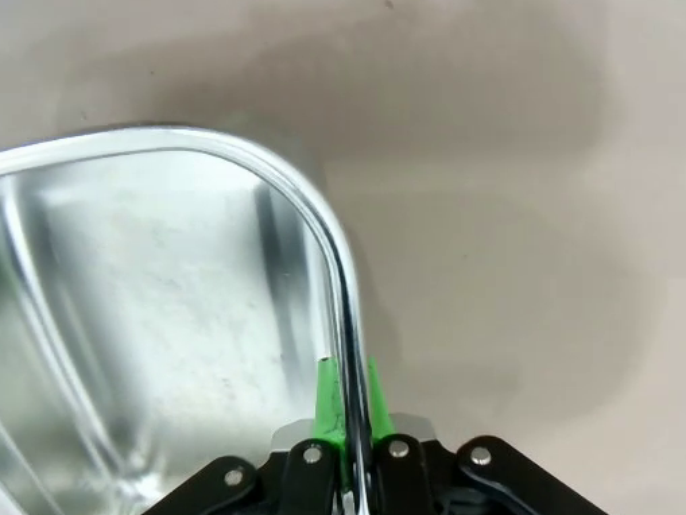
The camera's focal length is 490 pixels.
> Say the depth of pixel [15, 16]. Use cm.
15.3
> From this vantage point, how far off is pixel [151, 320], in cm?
21.3
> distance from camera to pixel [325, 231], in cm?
10.8
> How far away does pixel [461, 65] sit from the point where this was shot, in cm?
15.4
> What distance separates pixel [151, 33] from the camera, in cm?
15.7
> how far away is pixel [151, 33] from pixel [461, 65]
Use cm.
11.1
